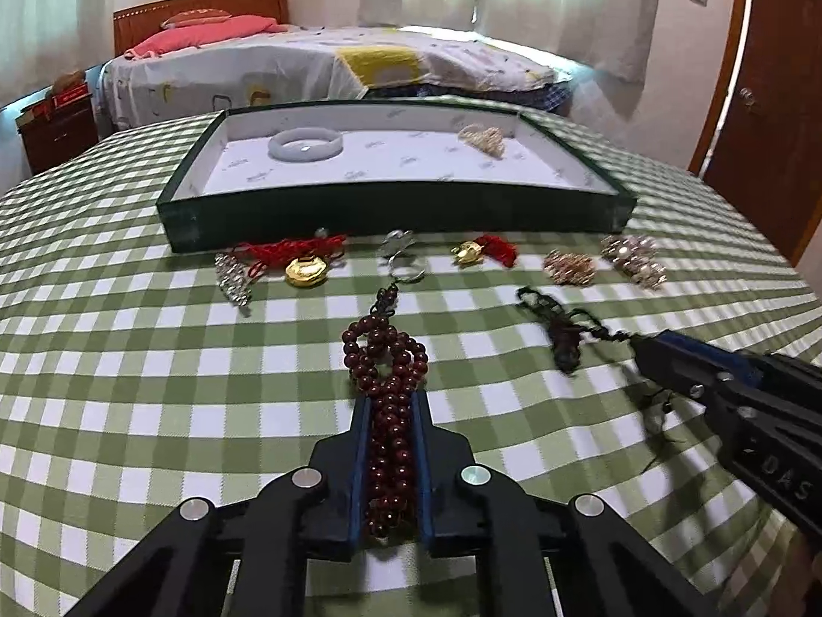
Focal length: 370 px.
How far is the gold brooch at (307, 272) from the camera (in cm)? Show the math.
Actual span ≈ 2.2 cm
Edges: (285, 272), (327, 272)
Span in the image = 327 - 285 = 42 px
Depth = focal length × actual span / span in the image = 370 × 2.2 / 42 = 19.4 cm
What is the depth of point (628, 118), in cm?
130.4
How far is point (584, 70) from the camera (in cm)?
130.2
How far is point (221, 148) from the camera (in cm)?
29.9
